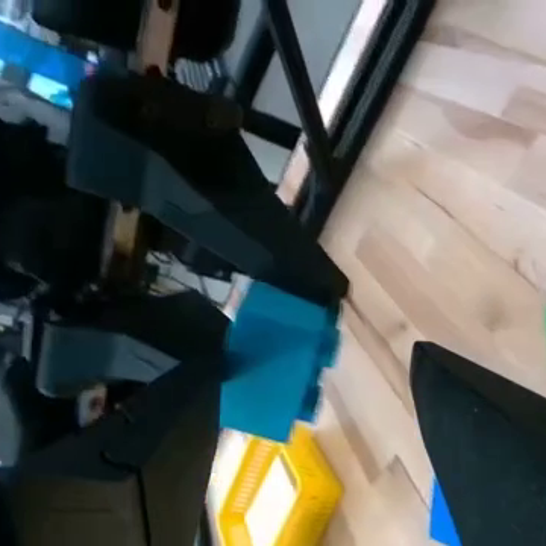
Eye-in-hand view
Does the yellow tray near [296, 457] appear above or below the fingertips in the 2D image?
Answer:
Below.
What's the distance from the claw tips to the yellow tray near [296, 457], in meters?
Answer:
About 0.389 m.
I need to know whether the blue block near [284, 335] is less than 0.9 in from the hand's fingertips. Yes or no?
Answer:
Yes.
